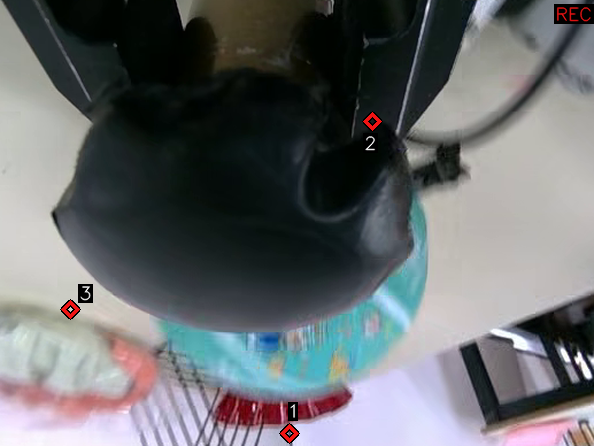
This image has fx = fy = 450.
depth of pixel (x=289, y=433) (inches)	36.8
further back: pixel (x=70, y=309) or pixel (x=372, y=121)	pixel (x=70, y=309)
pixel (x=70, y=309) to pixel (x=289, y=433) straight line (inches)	23.8
